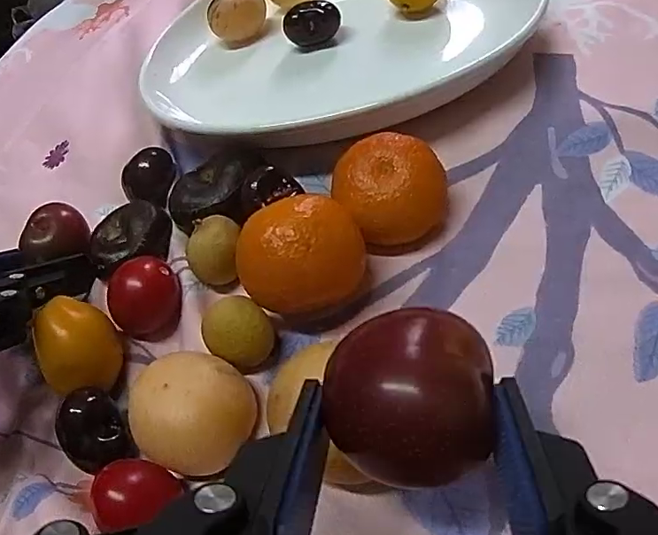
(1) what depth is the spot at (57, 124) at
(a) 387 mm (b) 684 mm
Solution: a
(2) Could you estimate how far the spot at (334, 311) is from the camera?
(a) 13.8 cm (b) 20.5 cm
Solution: b
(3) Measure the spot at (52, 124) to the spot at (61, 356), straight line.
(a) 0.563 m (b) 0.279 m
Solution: b
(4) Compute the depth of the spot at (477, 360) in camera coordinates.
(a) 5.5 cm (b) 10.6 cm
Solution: b
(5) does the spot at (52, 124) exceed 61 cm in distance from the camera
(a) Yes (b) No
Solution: b
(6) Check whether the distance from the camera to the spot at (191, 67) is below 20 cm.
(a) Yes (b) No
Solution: b
